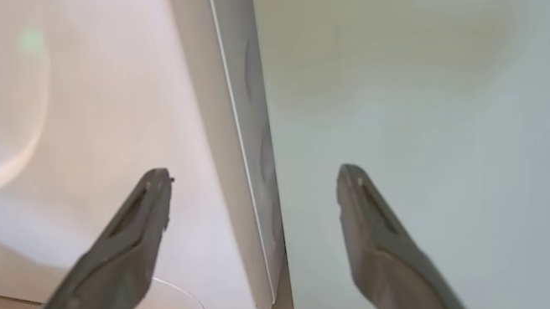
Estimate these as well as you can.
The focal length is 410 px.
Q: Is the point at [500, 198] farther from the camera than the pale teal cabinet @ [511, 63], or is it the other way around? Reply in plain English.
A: Of the point at [500, 198] and the pale teal cabinet @ [511, 63], the one sitting further away is the point at [500, 198].
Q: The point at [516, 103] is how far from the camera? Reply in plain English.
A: The point at [516, 103] lies at roughly 0.208 m from the camera.
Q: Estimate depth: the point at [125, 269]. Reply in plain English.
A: The distance from the camera to the point at [125, 269] comes out to 0.075 m.
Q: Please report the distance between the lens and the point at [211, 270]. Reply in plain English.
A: The point at [211, 270] sits 0.361 m from the camera.
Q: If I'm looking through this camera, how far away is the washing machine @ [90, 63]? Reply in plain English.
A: The z-distance from the camera to the washing machine @ [90, 63] is 0.217 m.
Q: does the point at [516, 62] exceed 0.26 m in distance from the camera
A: nope
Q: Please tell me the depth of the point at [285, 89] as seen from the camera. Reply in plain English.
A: The camera is separated from the point at [285, 89] by 0.220 m.
